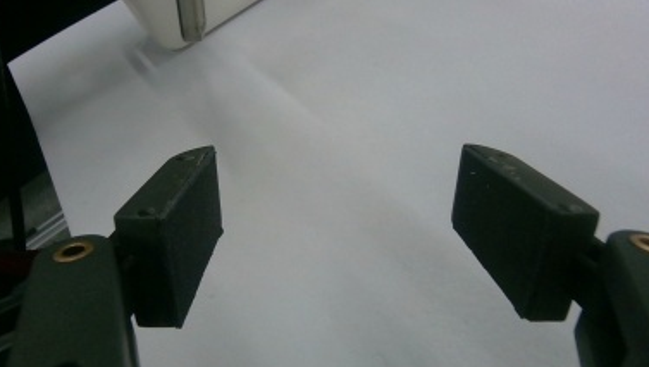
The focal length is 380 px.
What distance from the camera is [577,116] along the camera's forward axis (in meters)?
0.216

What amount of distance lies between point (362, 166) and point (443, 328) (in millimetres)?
102

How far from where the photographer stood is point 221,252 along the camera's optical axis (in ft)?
0.709

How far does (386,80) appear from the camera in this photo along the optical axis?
0.274 m

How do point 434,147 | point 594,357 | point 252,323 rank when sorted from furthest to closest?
point 434,147 > point 252,323 > point 594,357

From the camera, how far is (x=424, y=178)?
21.5 cm

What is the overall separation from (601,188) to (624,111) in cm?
5.8

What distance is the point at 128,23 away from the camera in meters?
0.448

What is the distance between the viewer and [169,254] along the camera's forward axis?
2.80 inches

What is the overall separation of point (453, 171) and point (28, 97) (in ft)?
1.469

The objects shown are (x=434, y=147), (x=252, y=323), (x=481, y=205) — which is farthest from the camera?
(x=434, y=147)

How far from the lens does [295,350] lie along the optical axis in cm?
17.4

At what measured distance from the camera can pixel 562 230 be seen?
0.237 feet

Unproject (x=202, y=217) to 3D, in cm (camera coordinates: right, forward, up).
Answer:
(-2.9, 8.9, -0.8)

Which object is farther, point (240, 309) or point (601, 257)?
point (240, 309)

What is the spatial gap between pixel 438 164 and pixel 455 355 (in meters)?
0.103

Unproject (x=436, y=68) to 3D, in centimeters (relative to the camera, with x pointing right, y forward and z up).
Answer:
(8.0, 26.9, 8.3)

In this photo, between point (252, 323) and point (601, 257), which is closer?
point (601, 257)

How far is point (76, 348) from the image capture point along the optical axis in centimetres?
4.9

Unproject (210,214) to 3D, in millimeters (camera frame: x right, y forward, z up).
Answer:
(-29, 95, -8)

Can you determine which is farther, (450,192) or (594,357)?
(450,192)

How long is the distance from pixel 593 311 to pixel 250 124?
24.5 centimetres

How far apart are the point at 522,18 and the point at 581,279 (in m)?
0.269
